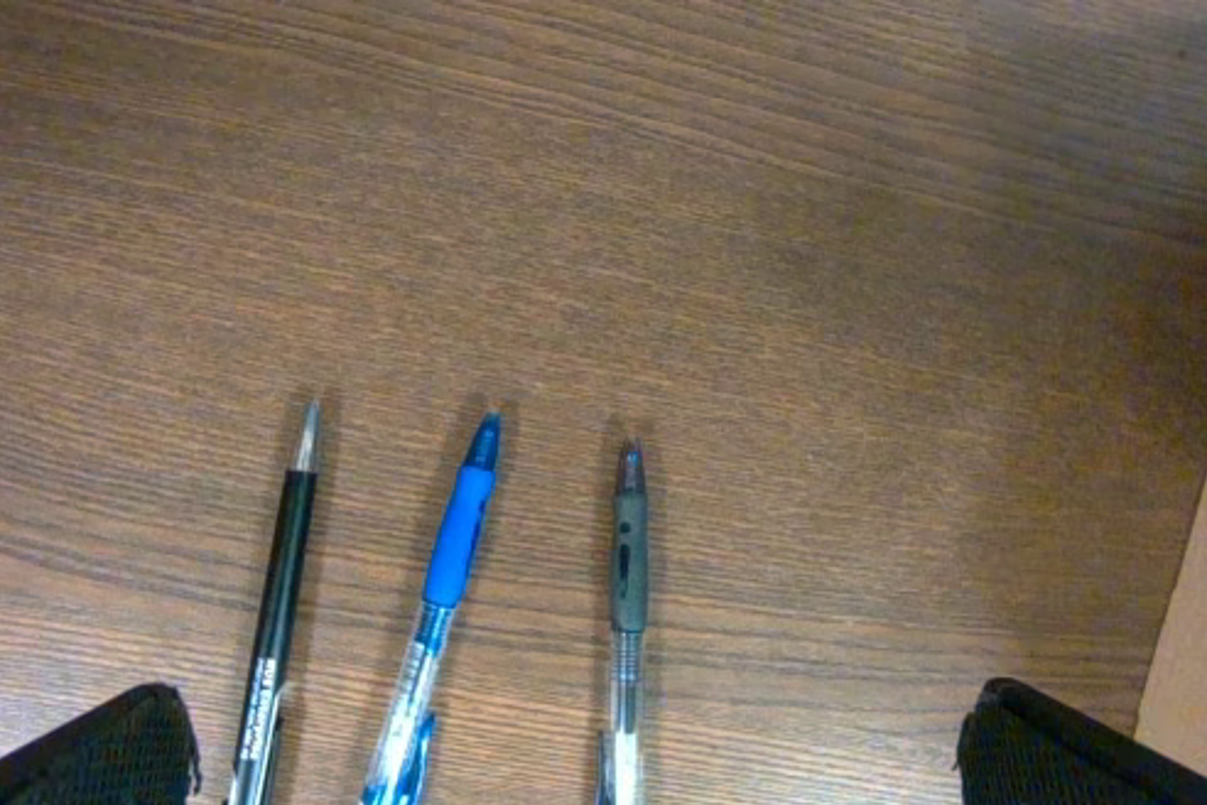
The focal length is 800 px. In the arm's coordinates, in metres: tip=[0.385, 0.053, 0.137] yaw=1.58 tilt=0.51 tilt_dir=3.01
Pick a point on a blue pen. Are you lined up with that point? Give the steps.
Blue pen: at (396, 781)
Where the gripper would land: (550, 578)
Error right in the image ≈ -0.043 m
Error up in the image ≈ -0.057 m
Image right, in the arm's axes = (cos(yaw), sin(yaw)) = (cos(1.58), sin(1.58)) = (-0.009, 1.000)
Image up, in the arm's axes = (-sin(yaw), cos(yaw)) = (-1.000, -0.009)
Move = error right · image right + error up · image up = -0.043 · (-0.009, 1.000) + (-0.057) · (-1.000, -0.009) = (0.057, -0.042) m
Goal = tip + move = (0.385, 0.053) + (0.057, -0.042) = (0.442, 0.011) m
Distance to move = √(0.057² + (-0.042)²) = 0.071 m
Lined up (within 0.02 m)? 0.071 ≥ 0.02, so no
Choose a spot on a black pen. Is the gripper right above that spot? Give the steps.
Black pen: at (249, 789)
Where the gripper would land: (550, 578)
Error right in the image ≈ -0.084 m
Error up in the image ≈ -0.058 m
Image right, in the arm's axes = (cos(yaw), sin(yaw)) = (cos(1.58), sin(1.58)) = (-0.009, 1.000)
Image up, in the arm's axes = (-sin(yaw), cos(yaw)) = (-1.000, -0.009)
Move = error right · image right + error up · image up = -0.084 · (-0.009, 1.000) + (-0.058) · (-1.000, -0.009) = (0.059, -0.083) m
Goal = tip + move = (0.385, 0.053) + (0.059, -0.083) = (0.444, -0.030) m
Distance to move = √(0.059² + (-0.083)²) = 0.102 m
Lined up (within 0.02 m)? 0.102 ≥ 0.02, so no
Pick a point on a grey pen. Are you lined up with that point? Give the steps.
Grey pen: at (619, 796)
Where the gripper would land: (550, 578)
Error right in the image ≈ 0.021 m
Error up in the image ≈ -0.063 m
Image right, in the arm's axes = (cos(yaw), sin(yaw)) = (cos(1.58), sin(1.58)) = (-0.009, 1.000)
Image up, in the arm's axes = (-sin(yaw), cos(yaw)) = (-1.000, -0.009)
Move = error right · image right + error up · image up = 0.021 · (-0.009, 1.000) + (-0.063) · (-1.000, -0.009) = (0.063, 0.022) m
Goal = tip + move = (0.385, 0.053) + (0.063, 0.022) = (0.448, 0.075) m
Distance to move = √(0.063² + 0.022²) = 0.067 m
Lined up (within 0.02 m)? 0.067 ≥ 0.02, so no
